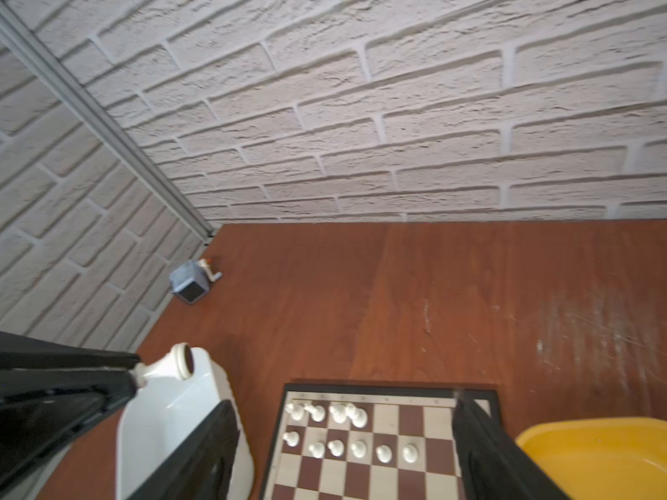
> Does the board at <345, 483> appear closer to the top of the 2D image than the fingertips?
No.
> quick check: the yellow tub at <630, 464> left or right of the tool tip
Right.
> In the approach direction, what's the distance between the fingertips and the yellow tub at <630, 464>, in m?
0.094 m.
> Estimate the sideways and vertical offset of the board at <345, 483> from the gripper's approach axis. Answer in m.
Right by 0.004 m, down by 0.293 m.
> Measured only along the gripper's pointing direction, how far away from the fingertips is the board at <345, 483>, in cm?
12.4 cm.
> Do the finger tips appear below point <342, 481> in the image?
No.
